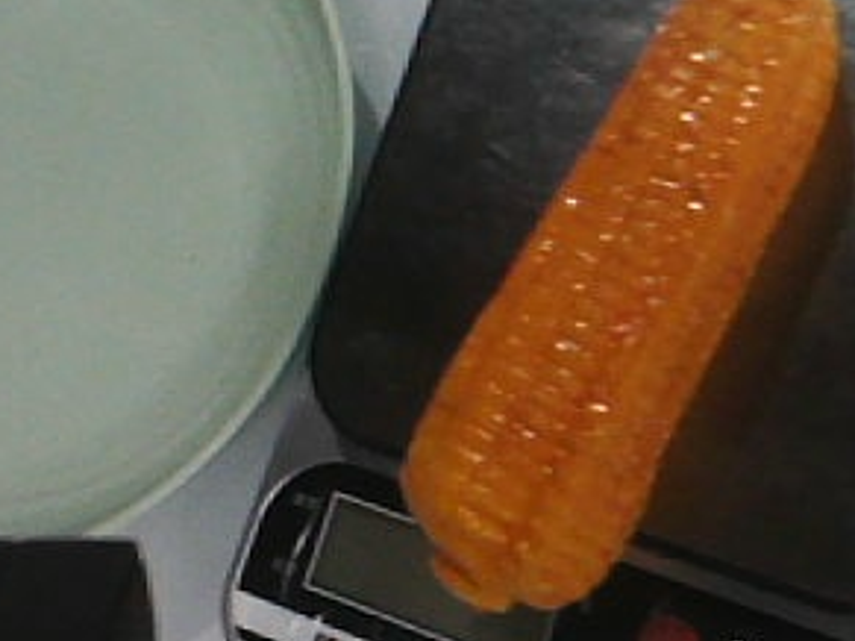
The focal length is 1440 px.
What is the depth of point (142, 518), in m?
0.347
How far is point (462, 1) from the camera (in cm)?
32.1
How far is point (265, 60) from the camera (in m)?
0.364
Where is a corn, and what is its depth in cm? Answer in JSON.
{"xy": [636, 280], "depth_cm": 25.5}
